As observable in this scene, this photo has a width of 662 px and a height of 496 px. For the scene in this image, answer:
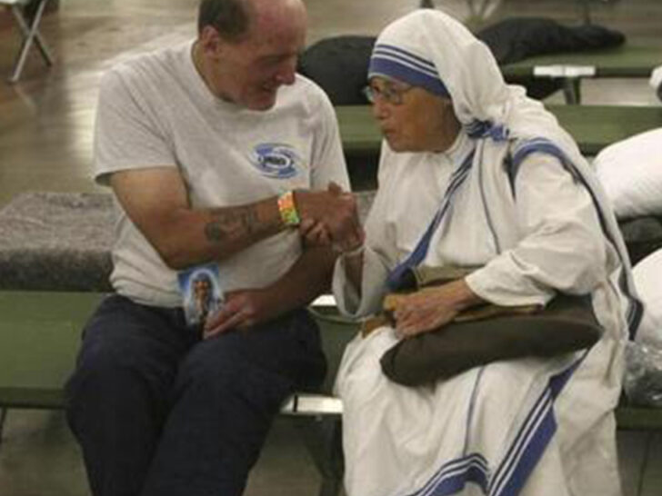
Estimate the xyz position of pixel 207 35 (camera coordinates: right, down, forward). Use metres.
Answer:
(-0.21, -0.37, 3.10)

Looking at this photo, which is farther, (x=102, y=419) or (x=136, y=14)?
(x=136, y=14)

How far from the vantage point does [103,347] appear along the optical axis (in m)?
3.06

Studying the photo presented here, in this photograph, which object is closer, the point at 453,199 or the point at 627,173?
the point at 453,199

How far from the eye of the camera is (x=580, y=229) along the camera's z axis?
290 cm

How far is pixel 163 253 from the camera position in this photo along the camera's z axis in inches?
123

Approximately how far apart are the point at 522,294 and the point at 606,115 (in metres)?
2.94

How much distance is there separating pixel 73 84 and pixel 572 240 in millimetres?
6203

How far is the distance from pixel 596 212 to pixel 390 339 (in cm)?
41

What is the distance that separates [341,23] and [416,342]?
301 inches

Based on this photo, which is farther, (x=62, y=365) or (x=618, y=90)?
(x=618, y=90)

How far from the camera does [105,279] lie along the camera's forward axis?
4068mm

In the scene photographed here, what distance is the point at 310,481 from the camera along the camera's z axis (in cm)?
386

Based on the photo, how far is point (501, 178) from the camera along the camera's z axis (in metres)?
3.01

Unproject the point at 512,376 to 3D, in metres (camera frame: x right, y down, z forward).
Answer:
(0.29, 0.21, 2.88)

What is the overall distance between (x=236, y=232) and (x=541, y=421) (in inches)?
24.8

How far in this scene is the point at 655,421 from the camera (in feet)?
10.1

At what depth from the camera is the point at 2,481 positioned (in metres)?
3.91

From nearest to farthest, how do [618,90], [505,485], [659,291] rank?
[505,485], [659,291], [618,90]

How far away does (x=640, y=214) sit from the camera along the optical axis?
4.14 metres

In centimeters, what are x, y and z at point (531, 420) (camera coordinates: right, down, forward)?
(32, 28, 286)

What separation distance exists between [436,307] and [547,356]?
0.65ft

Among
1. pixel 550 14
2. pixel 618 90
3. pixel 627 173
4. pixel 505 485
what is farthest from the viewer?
pixel 550 14
